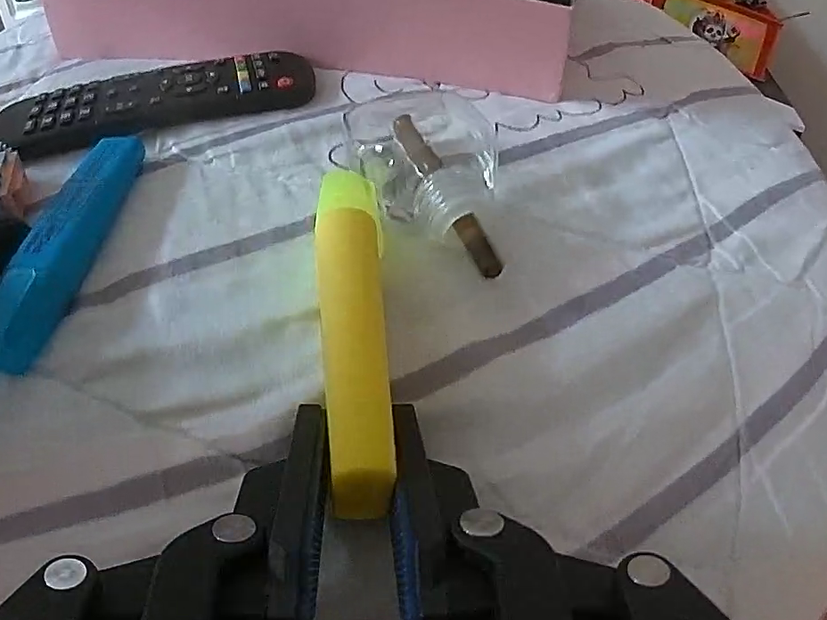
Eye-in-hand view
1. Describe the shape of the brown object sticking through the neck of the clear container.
It is a thin, straight stick shape.
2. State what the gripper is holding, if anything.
The gripper is holding a yellow highlighter between its jaws.
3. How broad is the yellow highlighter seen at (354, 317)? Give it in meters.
0.013
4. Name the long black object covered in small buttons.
A remote control
